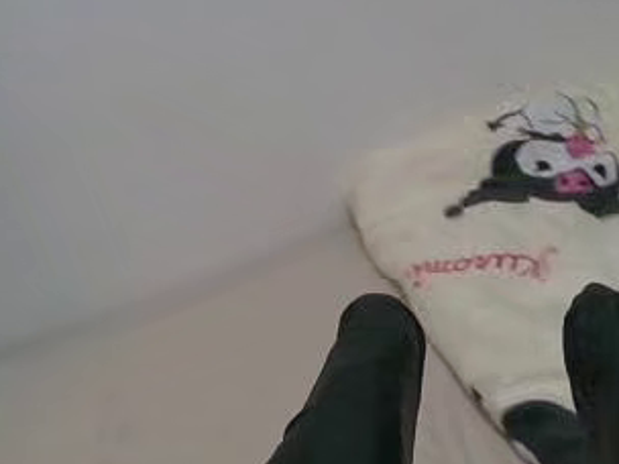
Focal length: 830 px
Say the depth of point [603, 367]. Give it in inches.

3.4 inches

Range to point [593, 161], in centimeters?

89.6 centimeters

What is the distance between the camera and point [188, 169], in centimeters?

94.2 centimeters

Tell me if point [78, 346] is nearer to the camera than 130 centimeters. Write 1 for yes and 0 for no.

1

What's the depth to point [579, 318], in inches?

3.9 inches

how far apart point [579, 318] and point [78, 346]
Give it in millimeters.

910 millimeters

